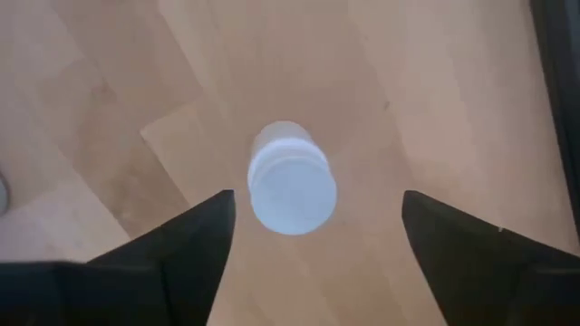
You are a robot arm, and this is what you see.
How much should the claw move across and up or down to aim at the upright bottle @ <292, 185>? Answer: 10 mm left, 5 mm up
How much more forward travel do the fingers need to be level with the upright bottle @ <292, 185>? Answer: 13 mm
